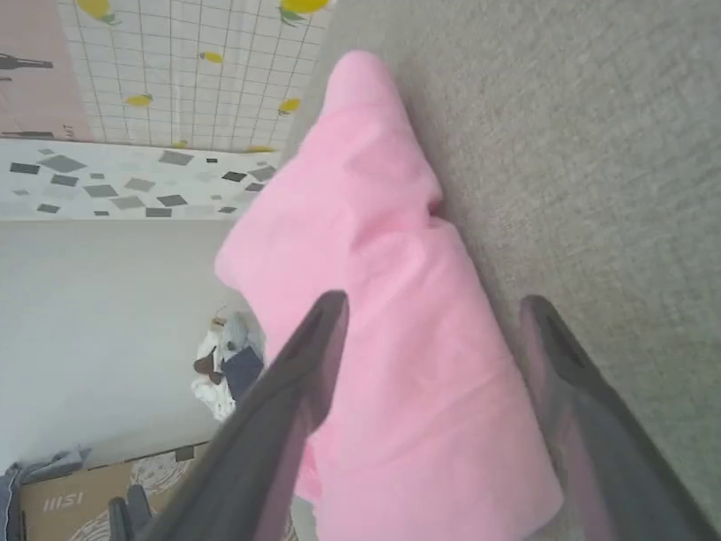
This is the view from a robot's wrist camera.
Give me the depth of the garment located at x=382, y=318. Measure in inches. 6.2
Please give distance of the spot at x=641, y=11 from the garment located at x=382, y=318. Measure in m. 0.119
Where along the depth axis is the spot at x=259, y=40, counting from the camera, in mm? 894
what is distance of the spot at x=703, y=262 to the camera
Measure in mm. 91
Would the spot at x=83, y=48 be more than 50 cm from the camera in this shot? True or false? true
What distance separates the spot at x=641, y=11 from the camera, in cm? 10.0
